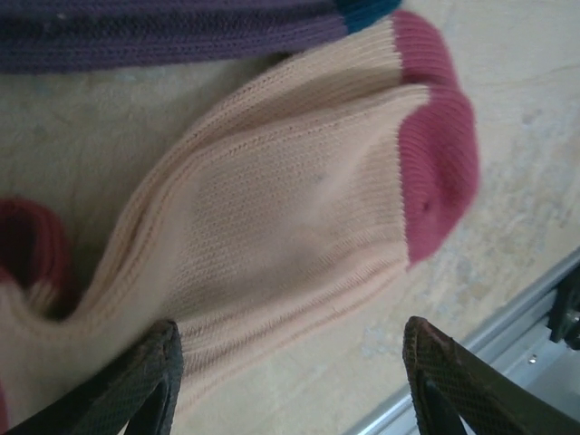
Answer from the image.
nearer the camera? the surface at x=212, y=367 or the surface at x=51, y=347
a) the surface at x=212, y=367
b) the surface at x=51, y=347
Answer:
b
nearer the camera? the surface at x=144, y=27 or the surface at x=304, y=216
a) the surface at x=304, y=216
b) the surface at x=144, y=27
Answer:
b
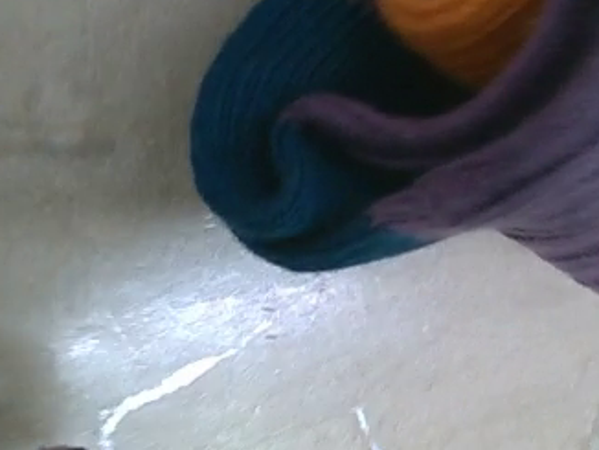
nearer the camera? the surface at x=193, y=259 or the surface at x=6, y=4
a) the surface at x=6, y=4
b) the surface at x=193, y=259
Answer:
a
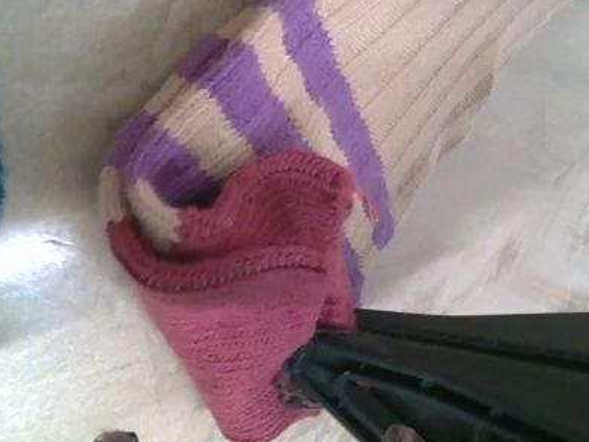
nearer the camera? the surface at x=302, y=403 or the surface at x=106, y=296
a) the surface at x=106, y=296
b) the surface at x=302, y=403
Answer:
a
